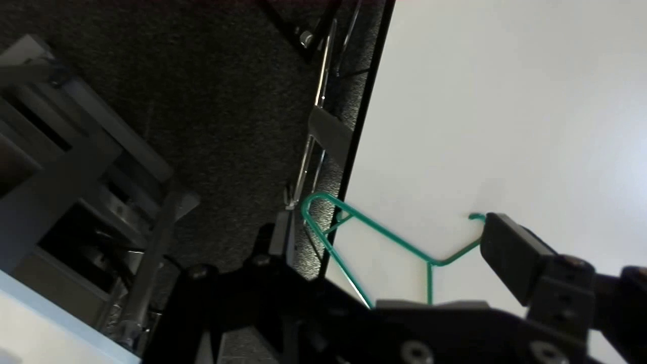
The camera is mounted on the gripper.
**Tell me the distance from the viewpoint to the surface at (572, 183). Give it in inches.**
Around 21.8 inches

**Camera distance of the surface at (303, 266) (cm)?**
Around 138.2 centimetres

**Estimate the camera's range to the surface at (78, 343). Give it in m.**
Around 0.445 metres

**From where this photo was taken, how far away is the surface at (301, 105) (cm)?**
Around 115.6 centimetres

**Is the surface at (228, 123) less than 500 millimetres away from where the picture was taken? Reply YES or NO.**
NO

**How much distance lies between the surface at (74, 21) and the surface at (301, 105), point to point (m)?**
Around 0.662 metres

